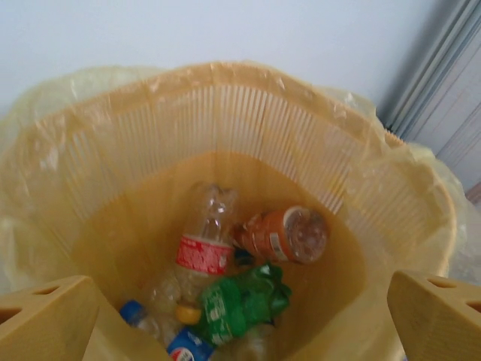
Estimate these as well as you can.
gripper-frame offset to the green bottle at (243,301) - Right 0.4 centimetres, down 20.3 centimetres, forward 17.1 centimetres
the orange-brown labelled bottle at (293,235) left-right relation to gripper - Right
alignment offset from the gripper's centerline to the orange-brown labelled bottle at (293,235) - Right 5.4 centimetres, down 10.7 centimetres
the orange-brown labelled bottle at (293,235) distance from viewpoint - 29.2 centimetres
